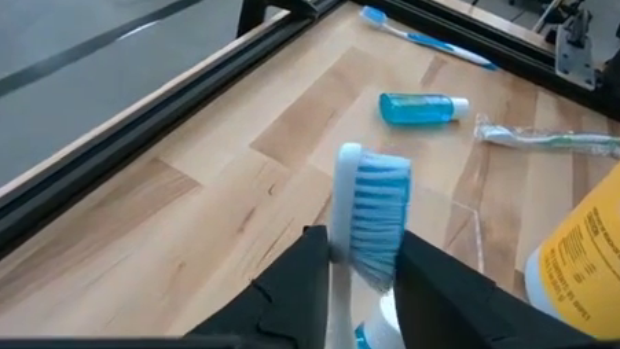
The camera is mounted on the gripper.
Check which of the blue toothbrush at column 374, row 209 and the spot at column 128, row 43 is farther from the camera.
spot at column 128, row 43
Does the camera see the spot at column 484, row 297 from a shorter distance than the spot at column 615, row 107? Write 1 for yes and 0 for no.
1
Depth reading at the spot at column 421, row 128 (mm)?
425
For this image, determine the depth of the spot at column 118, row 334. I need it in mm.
231
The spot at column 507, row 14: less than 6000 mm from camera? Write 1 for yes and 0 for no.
1
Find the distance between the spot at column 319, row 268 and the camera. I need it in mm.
84
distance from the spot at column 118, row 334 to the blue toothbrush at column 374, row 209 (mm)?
187
